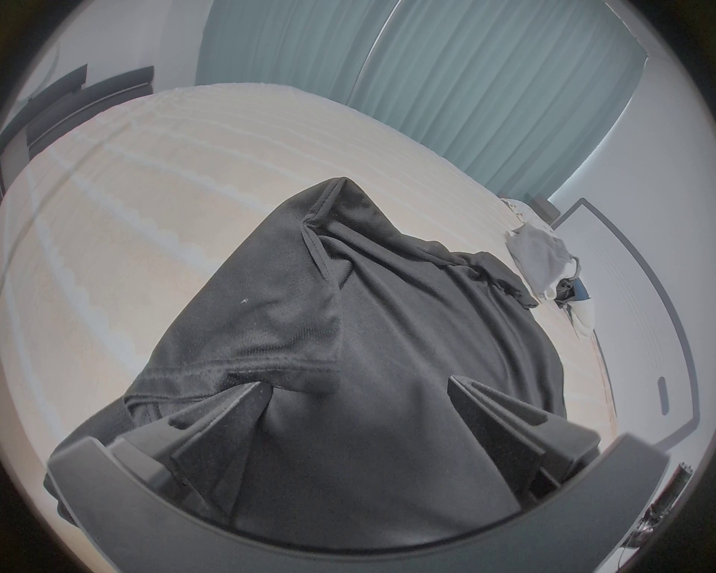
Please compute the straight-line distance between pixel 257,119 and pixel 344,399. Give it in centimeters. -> Approximately 48.0 cm.
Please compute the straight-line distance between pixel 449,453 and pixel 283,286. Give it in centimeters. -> Approximately 15.9 cm.
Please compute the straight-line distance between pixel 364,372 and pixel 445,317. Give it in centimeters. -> Approximately 9.8 cm.
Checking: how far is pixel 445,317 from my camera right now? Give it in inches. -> Approximately 6.6 in.
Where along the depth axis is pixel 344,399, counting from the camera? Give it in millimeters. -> Approximately 98 mm.
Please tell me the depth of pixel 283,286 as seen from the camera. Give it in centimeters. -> Approximately 12.0 cm.
